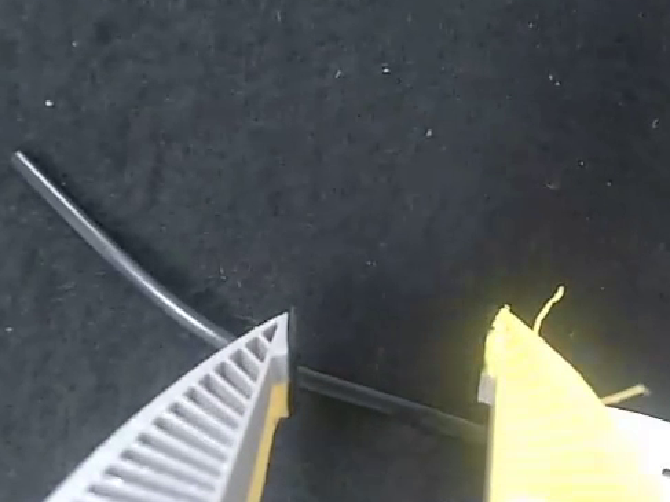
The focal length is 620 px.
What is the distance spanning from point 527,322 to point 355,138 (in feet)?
0.195

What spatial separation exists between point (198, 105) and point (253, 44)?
1.9 centimetres

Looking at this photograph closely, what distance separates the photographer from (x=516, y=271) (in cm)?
14.7

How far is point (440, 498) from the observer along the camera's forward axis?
0.143m

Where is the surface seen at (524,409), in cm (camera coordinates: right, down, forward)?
(2.9, 2.4, 9.5)

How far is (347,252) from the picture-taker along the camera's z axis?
14.4 cm

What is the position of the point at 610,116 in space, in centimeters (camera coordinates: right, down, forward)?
(6.7, -3.3, 15.0)

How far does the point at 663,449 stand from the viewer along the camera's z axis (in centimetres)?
13.5

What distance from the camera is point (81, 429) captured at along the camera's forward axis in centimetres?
13.8

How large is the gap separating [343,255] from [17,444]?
3.18 inches

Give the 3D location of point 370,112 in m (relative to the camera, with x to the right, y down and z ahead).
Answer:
(0.008, -0.032, 0.145)

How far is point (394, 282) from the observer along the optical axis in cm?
14.4

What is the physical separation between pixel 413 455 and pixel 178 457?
70 mm

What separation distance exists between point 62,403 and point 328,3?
0.107 meters

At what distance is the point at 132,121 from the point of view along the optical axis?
0.141 meters

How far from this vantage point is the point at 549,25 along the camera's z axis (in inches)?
5.89

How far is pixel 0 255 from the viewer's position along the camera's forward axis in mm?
138
